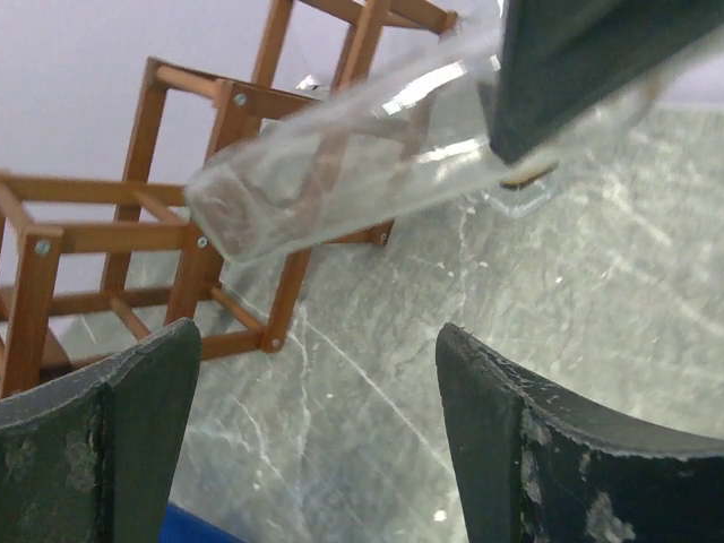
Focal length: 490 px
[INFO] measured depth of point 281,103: 35.9 centimeters.
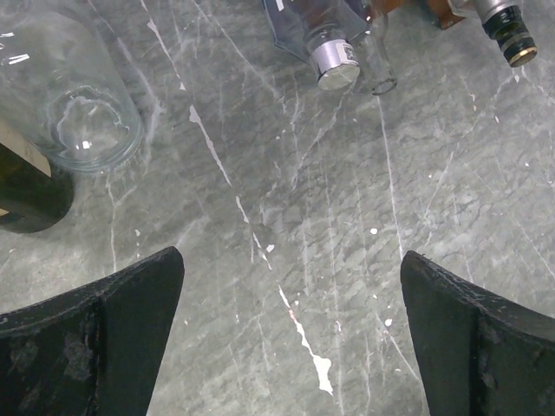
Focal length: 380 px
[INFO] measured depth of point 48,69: 26.1 centimeters.
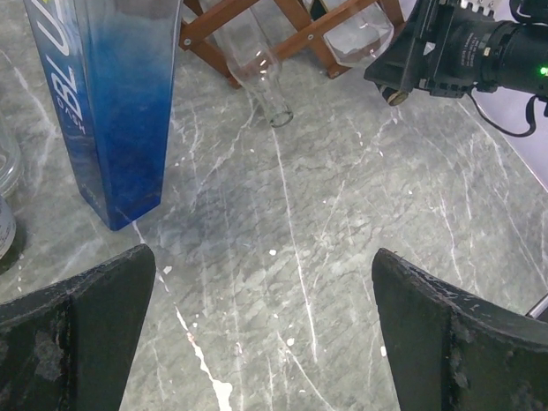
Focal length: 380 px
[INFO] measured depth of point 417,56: 38.8 centimeters.
